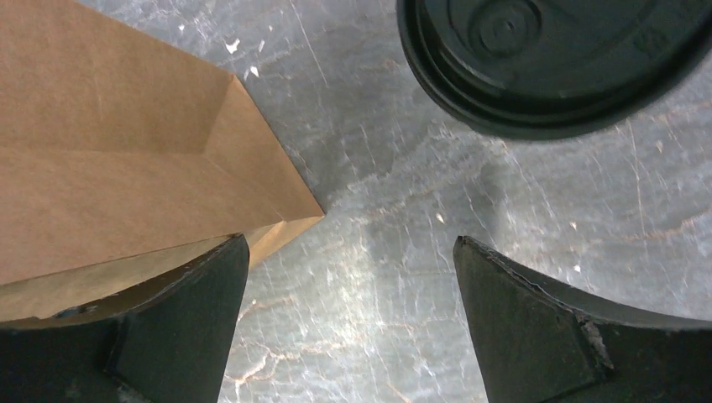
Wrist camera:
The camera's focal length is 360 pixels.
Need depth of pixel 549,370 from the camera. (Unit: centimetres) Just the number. 7.7
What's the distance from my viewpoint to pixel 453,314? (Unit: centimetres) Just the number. 22.0
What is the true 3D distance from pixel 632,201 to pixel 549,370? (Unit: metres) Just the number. 0.162
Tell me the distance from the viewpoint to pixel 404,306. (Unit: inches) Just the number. 9.0
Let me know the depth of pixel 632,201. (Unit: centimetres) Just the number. 19.3
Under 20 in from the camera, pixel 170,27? Yep.
